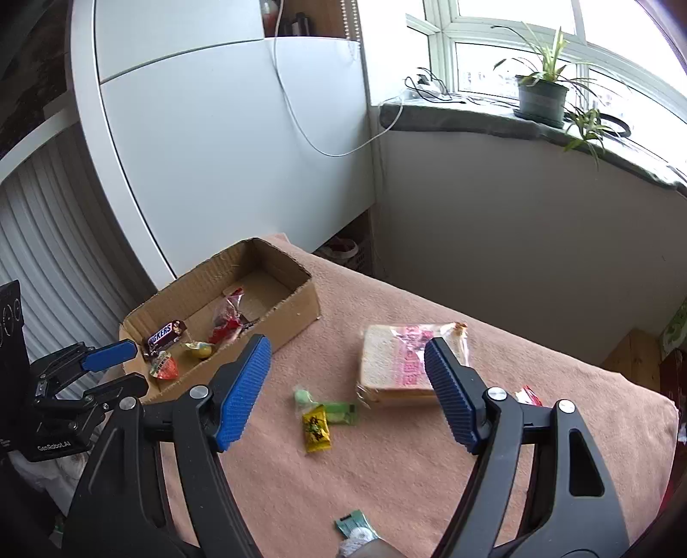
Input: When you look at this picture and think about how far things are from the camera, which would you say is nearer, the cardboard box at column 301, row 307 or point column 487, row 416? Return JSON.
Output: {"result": "point column 487, row 416"}
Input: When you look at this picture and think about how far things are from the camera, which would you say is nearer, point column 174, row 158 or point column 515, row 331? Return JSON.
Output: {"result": "point column 174, row 158"}
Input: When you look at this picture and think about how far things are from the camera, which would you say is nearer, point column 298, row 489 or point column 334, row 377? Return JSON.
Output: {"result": "point column 298, row 489"}
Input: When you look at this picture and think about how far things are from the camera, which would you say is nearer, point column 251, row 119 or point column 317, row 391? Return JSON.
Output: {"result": "point column 317, row 391"}
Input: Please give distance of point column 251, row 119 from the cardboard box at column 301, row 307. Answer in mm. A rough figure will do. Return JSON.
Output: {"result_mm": 359}
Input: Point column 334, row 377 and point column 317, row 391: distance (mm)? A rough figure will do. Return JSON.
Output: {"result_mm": 23}
